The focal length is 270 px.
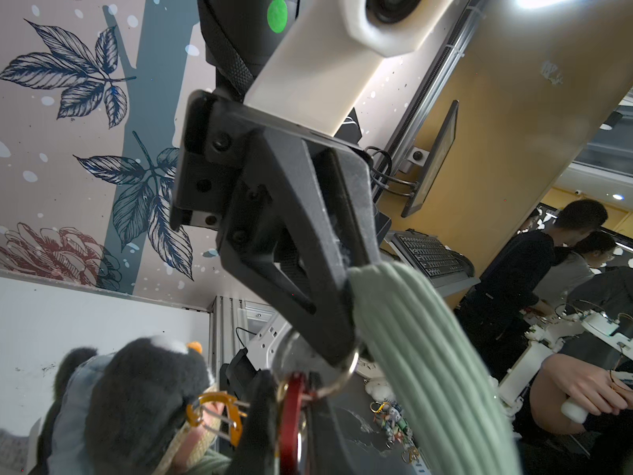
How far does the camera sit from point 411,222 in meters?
0.917

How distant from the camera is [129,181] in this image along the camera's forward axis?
0.563 metres

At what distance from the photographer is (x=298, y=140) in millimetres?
110

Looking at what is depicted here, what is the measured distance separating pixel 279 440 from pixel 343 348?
0.028m

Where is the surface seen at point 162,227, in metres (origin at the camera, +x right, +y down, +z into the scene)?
(-0.387, -0.025, 0.633)

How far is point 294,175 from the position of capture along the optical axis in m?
0.100

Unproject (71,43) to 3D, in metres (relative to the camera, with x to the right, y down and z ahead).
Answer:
(-0.439, -0.324, 0.430)

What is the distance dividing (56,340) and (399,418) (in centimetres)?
76.1

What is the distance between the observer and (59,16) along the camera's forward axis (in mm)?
410

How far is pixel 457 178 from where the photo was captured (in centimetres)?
90.3

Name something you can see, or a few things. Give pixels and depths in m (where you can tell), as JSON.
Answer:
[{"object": "metal ring", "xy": [347, 371]}, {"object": "dark plush", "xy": [147, 390]}, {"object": "red clip", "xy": [292, 407], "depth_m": 0.074}, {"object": "strap", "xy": [431, 370]}, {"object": "orange clip", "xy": [220, 411], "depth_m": 0.073}]

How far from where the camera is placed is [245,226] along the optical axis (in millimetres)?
128

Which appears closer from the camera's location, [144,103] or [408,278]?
[408,278]

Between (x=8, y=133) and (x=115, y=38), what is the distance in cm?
27.2

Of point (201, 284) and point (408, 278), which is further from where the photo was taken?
point (201, 284)

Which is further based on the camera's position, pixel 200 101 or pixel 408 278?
pixel 200 101

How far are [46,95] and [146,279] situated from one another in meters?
0.428

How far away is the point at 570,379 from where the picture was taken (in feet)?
2.269
